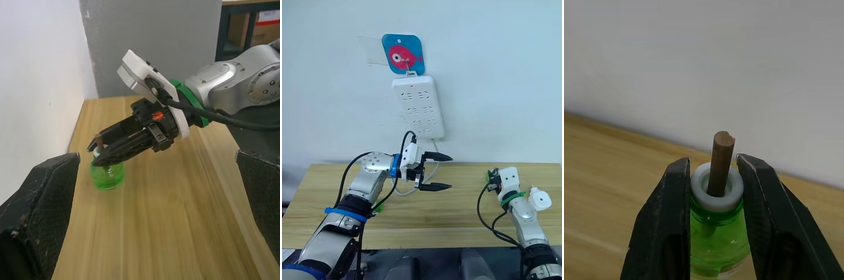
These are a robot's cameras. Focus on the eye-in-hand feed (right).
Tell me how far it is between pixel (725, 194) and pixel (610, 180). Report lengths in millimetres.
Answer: 123
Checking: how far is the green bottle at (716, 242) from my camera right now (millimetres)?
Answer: 90
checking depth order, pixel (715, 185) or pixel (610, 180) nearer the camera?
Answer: pixel (715, 185)
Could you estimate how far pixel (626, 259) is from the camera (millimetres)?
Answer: 56
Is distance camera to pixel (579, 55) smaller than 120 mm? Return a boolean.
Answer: False
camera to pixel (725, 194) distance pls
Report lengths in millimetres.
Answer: 88
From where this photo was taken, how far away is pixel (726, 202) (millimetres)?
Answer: 82
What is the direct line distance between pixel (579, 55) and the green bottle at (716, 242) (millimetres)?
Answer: 185
